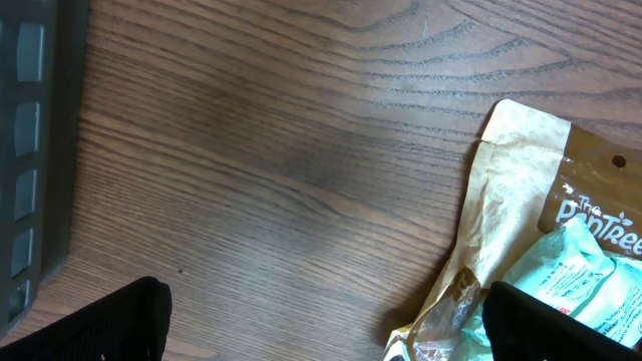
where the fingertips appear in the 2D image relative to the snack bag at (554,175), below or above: Below
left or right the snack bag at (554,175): Right
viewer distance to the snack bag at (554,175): 18.8 centimeters
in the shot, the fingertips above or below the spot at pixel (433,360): Above
